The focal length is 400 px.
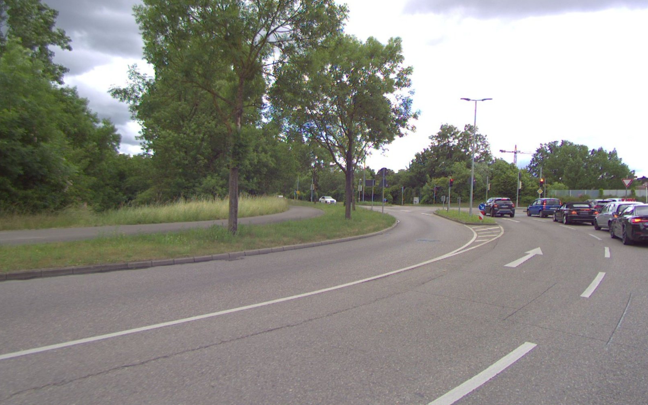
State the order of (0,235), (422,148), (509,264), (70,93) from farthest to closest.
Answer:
(422,148), (70,93), (0,235), (509,264)

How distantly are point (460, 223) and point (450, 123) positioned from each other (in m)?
52.0

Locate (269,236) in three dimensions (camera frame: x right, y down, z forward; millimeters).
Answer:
(-1744, 1017, 12538)

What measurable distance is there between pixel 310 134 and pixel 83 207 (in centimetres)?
1174

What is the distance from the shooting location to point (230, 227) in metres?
12.3

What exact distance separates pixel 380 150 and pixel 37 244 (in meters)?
28.4

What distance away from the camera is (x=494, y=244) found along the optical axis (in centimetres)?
1319

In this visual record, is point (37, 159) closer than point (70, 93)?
Yes

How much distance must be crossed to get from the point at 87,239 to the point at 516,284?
32.0 feet

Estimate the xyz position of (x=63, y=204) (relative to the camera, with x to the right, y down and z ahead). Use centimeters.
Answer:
(-1204, 8, 1800)

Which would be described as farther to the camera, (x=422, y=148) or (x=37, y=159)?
(x=422, y=148)

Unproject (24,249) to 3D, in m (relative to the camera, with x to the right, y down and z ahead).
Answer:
(-6.22, 0.93, 8.09)

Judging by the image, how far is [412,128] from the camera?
72.8 ft

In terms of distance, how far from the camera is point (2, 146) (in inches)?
495

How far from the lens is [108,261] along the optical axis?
797 cm

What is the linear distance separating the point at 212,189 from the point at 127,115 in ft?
97.9

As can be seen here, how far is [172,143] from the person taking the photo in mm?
39839

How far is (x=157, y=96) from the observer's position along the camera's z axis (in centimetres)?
1209

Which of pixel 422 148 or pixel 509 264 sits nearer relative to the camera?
pixel 509 264

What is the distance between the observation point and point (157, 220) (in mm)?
16582

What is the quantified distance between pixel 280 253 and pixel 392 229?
9.92 metres

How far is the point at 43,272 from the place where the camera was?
23.6 feet

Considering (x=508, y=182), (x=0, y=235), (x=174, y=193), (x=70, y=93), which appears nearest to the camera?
(x=0, y=235)
